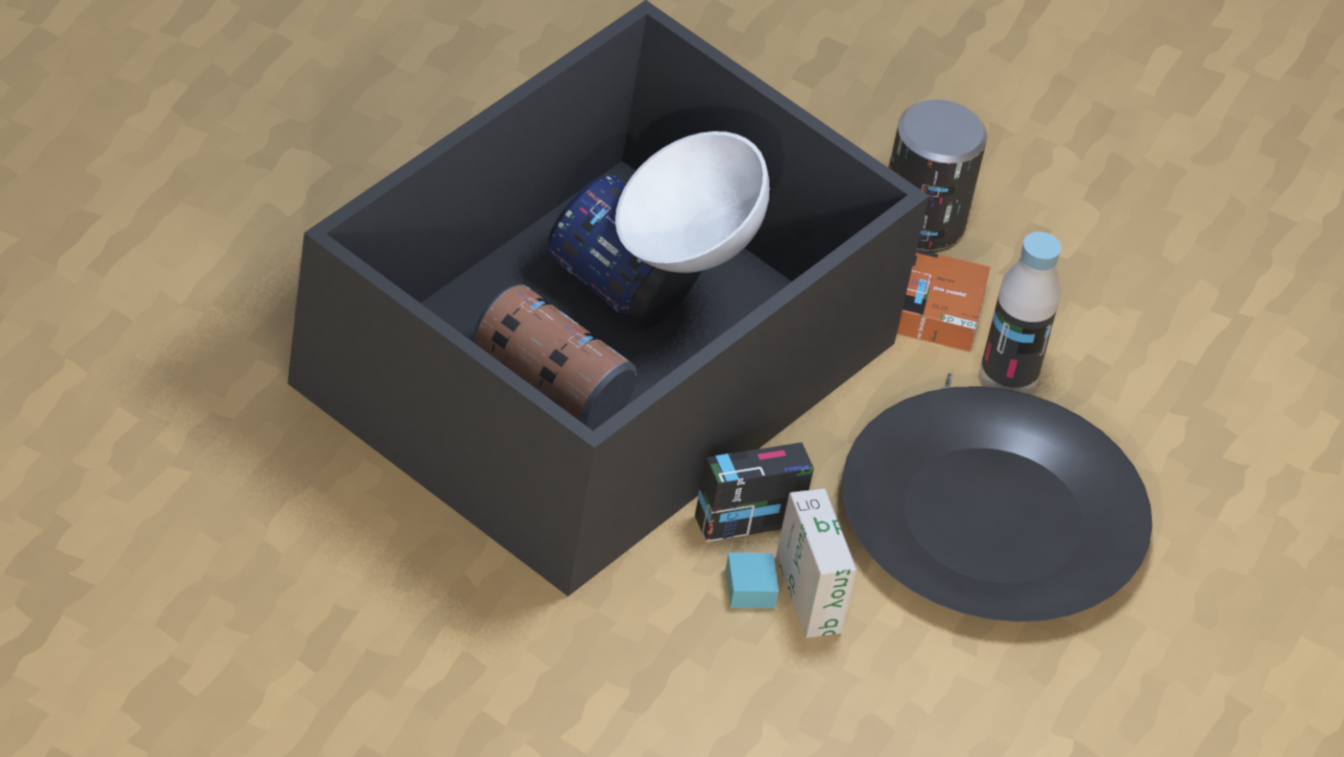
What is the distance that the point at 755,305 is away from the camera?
4.148 metres

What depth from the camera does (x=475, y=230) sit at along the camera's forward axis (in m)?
4.103

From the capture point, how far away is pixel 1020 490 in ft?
13.266

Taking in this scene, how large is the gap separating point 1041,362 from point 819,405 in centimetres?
18.3

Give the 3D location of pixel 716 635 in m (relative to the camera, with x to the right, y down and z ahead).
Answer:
(0.034, 0.197, 3.903)

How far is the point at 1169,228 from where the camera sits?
4.278 meters

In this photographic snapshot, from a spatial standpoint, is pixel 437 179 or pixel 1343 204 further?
pixel 1343 204

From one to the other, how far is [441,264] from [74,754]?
565mm

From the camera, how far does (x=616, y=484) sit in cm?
386.1

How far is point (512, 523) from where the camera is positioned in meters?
3.911

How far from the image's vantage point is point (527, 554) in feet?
12.858

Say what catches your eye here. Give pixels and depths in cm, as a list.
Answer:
- box [815,563]: 386.8 cm
- bottle [1023,317]: 404.7 cm

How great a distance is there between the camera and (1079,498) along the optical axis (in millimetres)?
4045

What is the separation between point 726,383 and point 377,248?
0.300 m

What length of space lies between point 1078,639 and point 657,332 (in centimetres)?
43.7

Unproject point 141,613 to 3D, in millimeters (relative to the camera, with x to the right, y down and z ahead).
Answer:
(-400, 177, 3844)

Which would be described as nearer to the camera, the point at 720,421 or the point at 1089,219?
the point at 720,421
